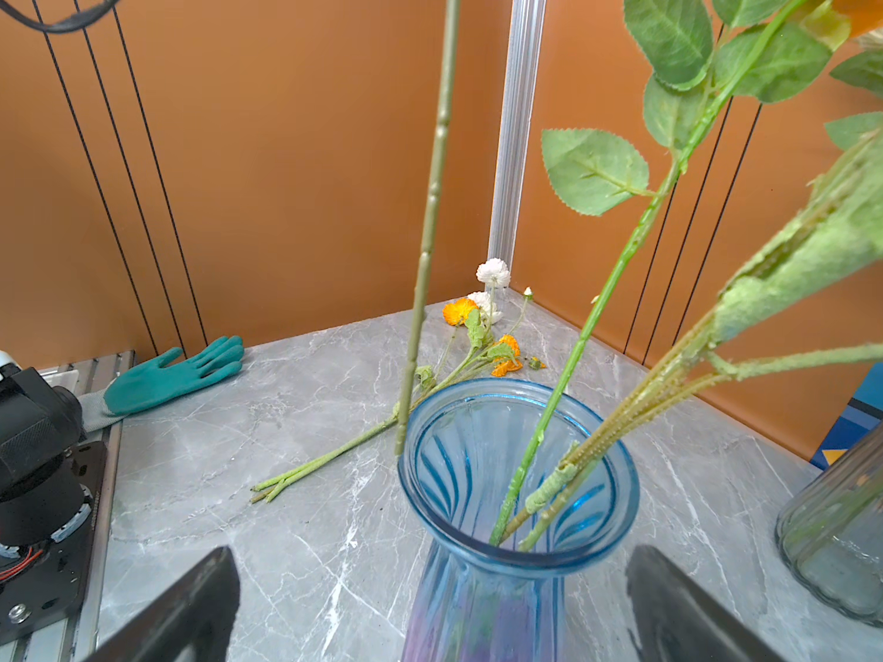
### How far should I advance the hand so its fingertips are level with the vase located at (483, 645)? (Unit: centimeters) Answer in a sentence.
To be level with the vase located at (483, 645), the gripper must still advance 4.3 centimeters.

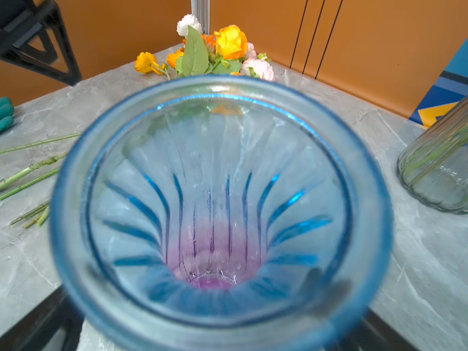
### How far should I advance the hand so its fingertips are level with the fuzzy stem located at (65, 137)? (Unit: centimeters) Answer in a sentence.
To be level with the fuzzy stem located at (65, 137), the gripper must still advance 33.0 centimeters.

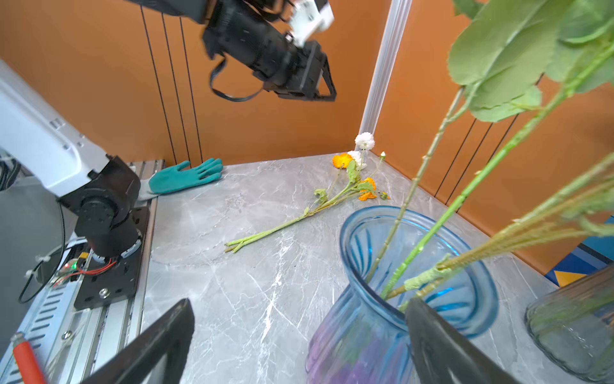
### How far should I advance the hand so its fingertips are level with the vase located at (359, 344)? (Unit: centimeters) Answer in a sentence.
To be level with the vase located at (359, 344), the gripper must still advance 3.9 centimeters.

